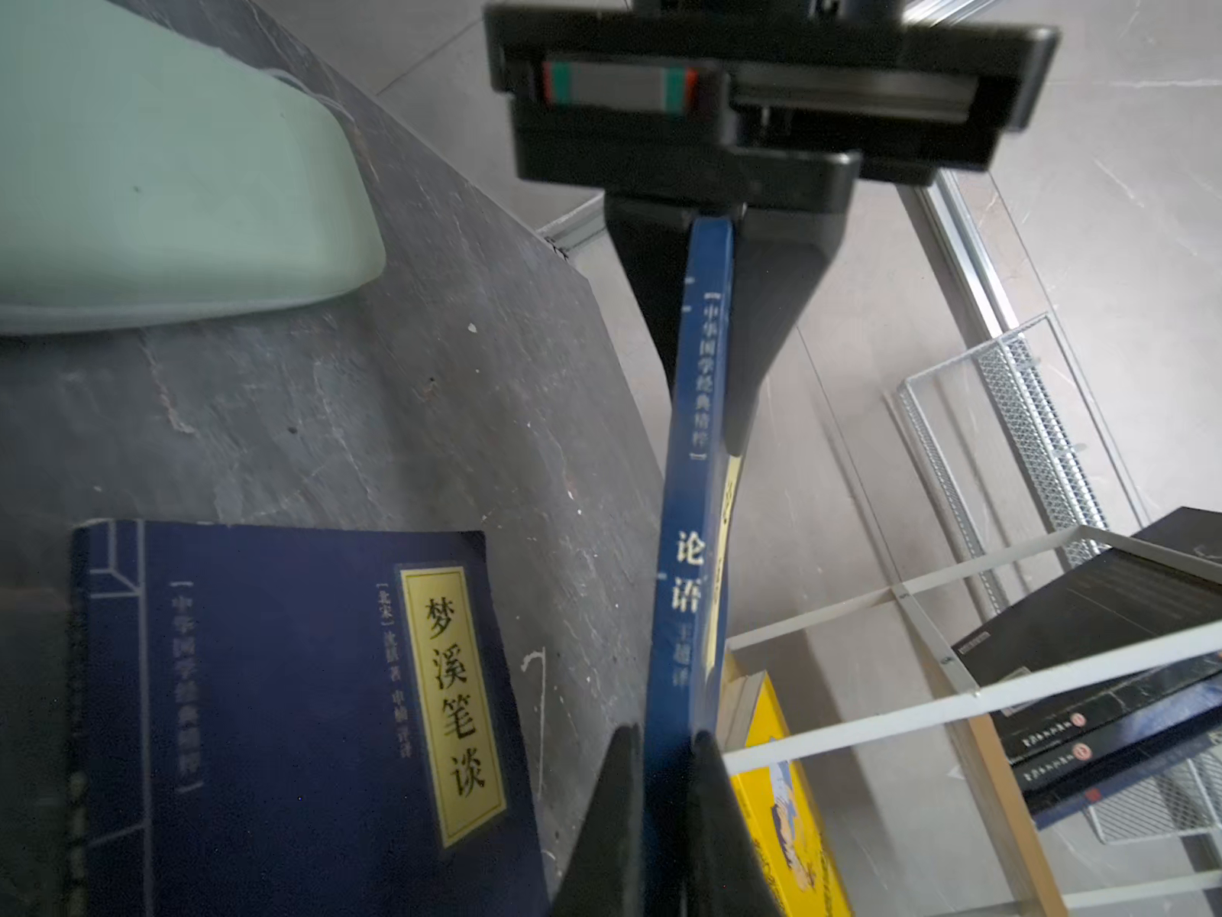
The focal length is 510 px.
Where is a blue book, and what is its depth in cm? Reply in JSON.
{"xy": [300, 759], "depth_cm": 14.0}
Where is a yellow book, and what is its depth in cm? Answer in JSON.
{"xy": [774, 794], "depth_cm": 36.2}
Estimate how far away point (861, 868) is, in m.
0.61
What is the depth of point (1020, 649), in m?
0.35
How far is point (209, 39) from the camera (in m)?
0.23
